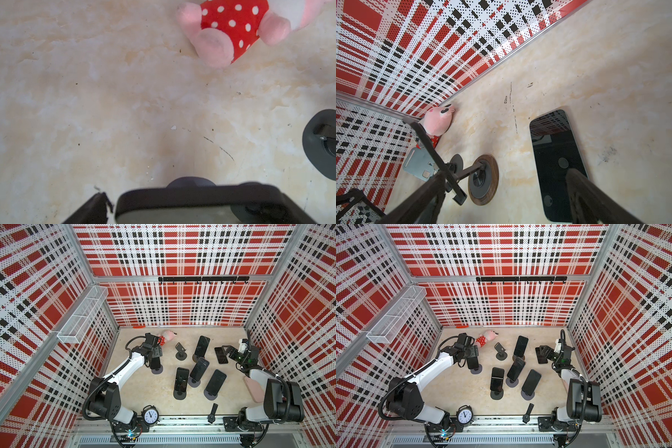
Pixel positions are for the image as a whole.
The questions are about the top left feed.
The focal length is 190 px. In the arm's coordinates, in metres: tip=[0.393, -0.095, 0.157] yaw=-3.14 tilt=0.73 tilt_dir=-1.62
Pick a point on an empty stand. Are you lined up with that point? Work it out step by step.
Empty stand: at (334, 145)
Spot straight below the gripper: (186, 207)
Error right in the image ≈ 0.198 m
Error up in the image ≈ 0.031 m
Image right, in the arm's axes = (cos(yaw), sin(yaw)) = (cos(-3.14), sin(-3.14)) = (-1.000, -0.002)
Image up, in the arm's axes = (-sin(yaw), cos(yaw)) = (0.002, -1.000)
Move = error right × image right + error up × image up = 0.198 × (-1.000, -0.002) + 0.031 × (0.002, -1.000) = (-0.198, -0.031) m
Goal = tip + move = (0.393, -0.095) + (-0.198, -0.031) = (0.195, -0.126) m
Distance to move = √((-0.198)² + (-0.031)²) = 0.200 m
Lined up (within 0.02 m)? 0.200 ≥ 0.02, so no
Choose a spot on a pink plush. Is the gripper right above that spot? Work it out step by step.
Pink plush: at (251, 9)
Spot straight below the gripper: (186, 207)
Error right in the image ≈ 0.076 m
Error up in the image ≈ 0.170 m
Image right, in the arm's axes = (cos(yaw), sin(yaw)) = (cos(-3.14), sin(-3.14)) = (-1.000, -0.002)
Image up, in the arm's axes = (-sin(yaw), cos(yaw)) = (0.002, -1.000)
Move = error right × image right + error up × image up = 0.076 × (-1.000, -0.002) + 0.170 × (0.002, -1.000) = (-0.076, -0.170) m
Goal = tip + move = (0.393, -0.095) + (-0.076, -0.170) = (0.317, -0.265) m
Distance to move = √((-0.076)² + (-0.170)²) = 0.186 m
Lined up (within 0.02 m)? 0.186 ≥ 0.02, so no
